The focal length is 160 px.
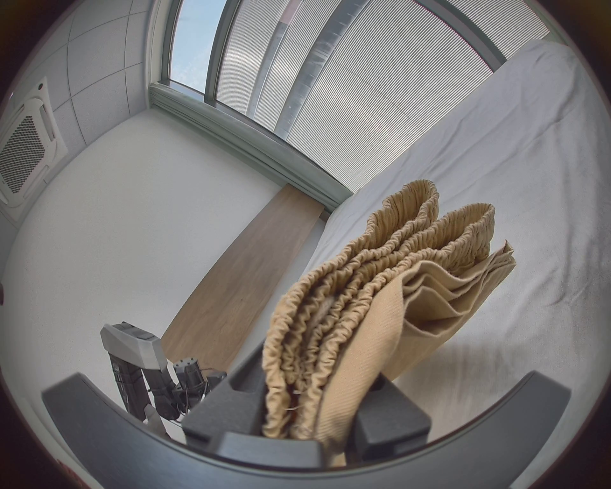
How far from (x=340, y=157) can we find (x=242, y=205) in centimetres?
83.7

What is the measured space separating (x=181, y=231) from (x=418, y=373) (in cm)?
128.1

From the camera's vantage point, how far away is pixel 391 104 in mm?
733

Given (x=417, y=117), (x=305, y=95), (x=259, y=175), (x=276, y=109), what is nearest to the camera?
(x=417, y=117)

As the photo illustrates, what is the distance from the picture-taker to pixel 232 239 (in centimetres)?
106.7

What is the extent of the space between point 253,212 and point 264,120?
79.5cm

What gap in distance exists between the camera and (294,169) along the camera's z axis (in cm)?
122.5

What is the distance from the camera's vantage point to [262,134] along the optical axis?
1122 millimetres

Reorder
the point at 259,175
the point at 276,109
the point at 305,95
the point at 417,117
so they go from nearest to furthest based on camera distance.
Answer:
the point at 417,117
the point at 305,95
the point at 276,109
the point at 259,175

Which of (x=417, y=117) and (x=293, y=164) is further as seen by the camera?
(x=293, y=164)

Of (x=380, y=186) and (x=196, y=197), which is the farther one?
(x=196, y=197)

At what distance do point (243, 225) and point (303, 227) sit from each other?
17.54 inches

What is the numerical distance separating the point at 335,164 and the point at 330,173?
0.098m

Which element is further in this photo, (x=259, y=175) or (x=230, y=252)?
(x=259, y=175)

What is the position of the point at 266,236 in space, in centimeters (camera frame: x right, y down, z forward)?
(-26.3, -6.0, 111.4)

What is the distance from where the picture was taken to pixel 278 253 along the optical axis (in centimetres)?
109.3

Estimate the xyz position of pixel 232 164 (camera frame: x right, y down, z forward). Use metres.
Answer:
(-0.641, -0.713, 1.310)

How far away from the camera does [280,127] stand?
46.03 inches

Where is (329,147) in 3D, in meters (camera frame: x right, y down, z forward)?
(0.187, -0.726, 1.127)

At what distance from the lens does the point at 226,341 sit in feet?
2.490

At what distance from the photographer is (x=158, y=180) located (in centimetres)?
97.5

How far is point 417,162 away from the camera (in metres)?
0.576

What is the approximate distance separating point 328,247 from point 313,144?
834 mm
